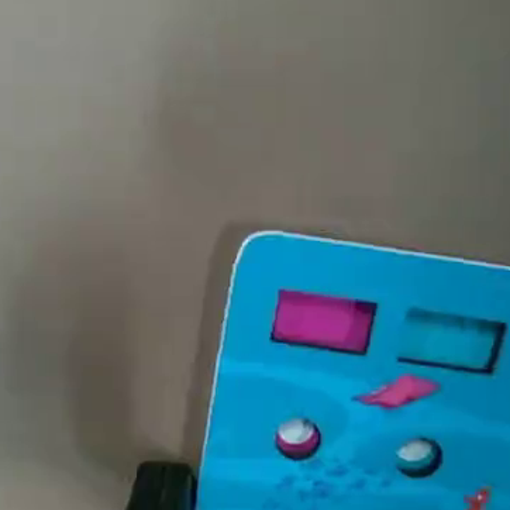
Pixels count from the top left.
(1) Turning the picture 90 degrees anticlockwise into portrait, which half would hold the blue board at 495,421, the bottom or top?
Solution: top
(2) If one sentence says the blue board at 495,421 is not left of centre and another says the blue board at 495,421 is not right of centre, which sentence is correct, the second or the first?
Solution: the first
